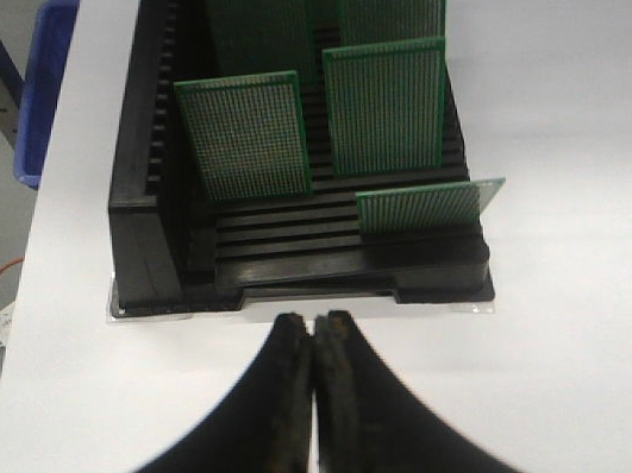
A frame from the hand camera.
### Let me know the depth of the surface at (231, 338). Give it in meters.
0.313 m.

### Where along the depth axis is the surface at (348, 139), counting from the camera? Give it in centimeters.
31.1 cm.

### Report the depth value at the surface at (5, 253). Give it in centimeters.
107.5 cm.

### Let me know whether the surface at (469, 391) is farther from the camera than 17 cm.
Yes.

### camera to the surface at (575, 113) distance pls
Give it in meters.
0.389 m.

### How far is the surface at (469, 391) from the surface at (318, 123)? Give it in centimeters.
16.9 cm.

